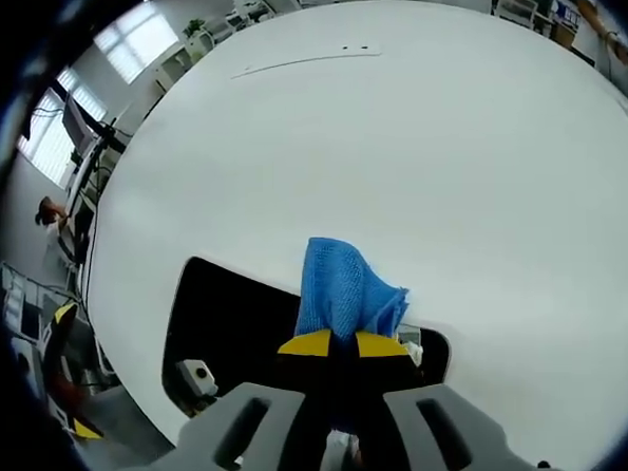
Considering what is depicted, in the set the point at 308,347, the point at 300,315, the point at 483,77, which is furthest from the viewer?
the point at 483,77

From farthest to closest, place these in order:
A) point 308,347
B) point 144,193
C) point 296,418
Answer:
point 144,193 → point 308,347 → point 296,418

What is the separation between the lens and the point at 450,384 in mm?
99

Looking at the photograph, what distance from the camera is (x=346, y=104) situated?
214mm

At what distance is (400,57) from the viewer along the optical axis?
23.3 cm

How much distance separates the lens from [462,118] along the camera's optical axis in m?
0.17

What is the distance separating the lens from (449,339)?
111mm

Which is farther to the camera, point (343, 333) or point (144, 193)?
point (144, 193)

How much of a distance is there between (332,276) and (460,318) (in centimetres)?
9.0

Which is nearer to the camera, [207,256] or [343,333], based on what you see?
[343,333]

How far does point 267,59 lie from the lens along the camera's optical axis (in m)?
0.34

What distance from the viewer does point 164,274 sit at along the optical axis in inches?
8.08

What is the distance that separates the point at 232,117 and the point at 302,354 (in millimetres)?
310

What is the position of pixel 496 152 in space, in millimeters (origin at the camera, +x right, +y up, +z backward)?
(168, 77, -143)

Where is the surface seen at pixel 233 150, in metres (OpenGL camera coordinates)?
(-0.097, 0.100, -0.238)

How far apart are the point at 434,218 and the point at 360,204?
57 mm

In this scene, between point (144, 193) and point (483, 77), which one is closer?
point (483, 77)

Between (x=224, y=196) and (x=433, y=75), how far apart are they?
0.30 m

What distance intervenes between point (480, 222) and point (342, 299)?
118 mm

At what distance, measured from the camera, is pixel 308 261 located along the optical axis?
12.6 centimetres

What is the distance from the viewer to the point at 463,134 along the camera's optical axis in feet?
0.52

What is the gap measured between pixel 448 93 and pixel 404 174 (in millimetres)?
143

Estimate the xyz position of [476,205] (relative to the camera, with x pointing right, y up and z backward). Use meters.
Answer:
(0.124, 0.023, -0.136)
